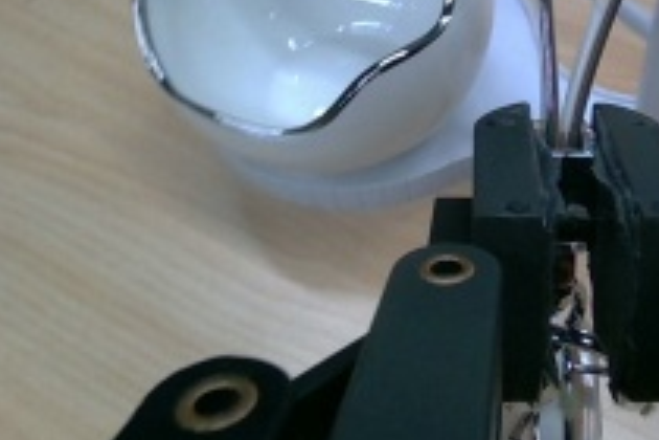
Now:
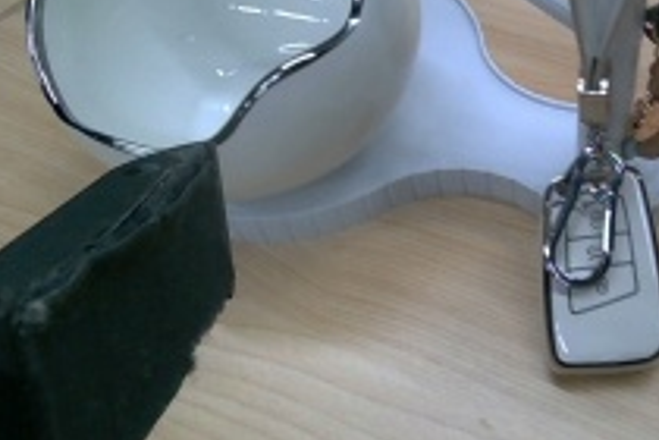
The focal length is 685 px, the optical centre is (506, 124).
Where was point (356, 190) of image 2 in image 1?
[423, 166]
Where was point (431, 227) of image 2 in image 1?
hidden
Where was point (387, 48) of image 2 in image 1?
[467, 43]
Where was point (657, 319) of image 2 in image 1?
out of view
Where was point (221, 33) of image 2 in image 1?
[297, 11]
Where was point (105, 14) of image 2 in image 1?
out of view
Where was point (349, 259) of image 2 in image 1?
[416, 229]
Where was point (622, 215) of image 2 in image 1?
out of view
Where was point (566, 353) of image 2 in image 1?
hidden
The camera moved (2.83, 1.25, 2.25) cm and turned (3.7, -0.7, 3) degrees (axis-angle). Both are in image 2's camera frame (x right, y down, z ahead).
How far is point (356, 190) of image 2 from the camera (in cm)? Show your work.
In image 1: (423, 166)
Lens distortion: small
With the camera's turn undone = (423, 166) rotated by (-3.7, 0.7, -3) degrees = (434, 215)
Shift in x = 434 - 356 = 78 px
Pixels from centre = 434 - 506 = -72 px
Depth = (focal length × move right - pixels from centre × move ahead) / shift = (685 × 2.83 - (-72) × 2.25) / 78 = (1938.55 - (-162)) / 78 = 2100.55 / 78 = 26.9 cm
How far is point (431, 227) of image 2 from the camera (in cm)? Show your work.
In image 1: hidden, so can't triangulate
Depth by eye ≈ 26.7 cm
